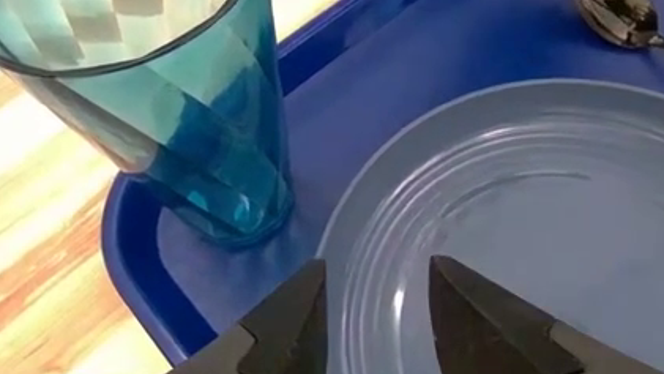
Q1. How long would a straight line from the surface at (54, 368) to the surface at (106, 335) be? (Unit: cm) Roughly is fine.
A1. 3 centimeters

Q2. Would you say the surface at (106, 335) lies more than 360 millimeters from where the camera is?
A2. no

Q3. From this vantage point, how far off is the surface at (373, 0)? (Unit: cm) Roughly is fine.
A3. 34 centimeters

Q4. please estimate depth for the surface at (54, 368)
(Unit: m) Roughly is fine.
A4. 0.26 meters

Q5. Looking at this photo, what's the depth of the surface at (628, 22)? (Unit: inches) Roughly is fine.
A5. 12 inches

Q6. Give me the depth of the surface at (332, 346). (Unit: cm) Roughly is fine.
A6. 23 centimeters

